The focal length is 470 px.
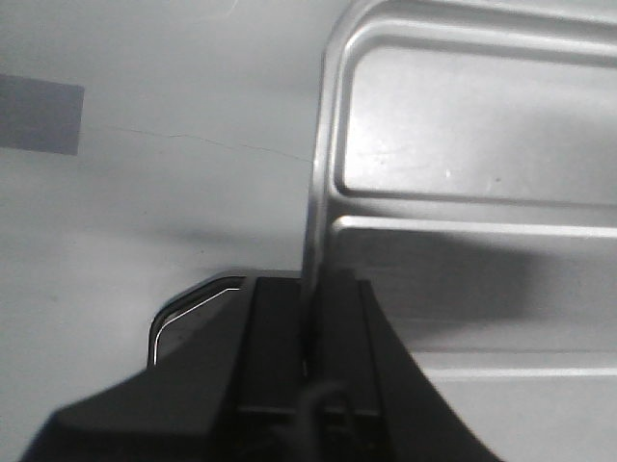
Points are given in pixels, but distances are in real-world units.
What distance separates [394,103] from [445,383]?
95mm

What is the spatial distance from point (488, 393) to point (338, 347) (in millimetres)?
107

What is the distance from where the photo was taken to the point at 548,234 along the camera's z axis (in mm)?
155

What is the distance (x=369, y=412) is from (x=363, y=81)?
101 mm

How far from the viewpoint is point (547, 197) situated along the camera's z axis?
6.13 inches

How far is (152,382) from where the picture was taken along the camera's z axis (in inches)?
2.73

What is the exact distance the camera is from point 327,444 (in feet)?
0.236

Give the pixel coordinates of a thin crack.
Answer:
(214, 142)

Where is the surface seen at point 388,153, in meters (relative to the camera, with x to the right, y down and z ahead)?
(0.029, -0.018, 0.151)

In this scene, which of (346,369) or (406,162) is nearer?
(346,369)

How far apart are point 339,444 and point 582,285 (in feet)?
0.424

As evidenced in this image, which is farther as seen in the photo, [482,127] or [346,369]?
[482,127]

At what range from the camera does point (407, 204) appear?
0.160 m

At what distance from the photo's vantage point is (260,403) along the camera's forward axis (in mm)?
77

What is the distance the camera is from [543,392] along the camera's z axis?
17.1cm

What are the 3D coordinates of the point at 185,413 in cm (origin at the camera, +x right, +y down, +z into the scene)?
(-1.4, 2.6, 6.0)

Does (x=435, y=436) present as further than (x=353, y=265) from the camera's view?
No

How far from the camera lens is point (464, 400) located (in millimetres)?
165
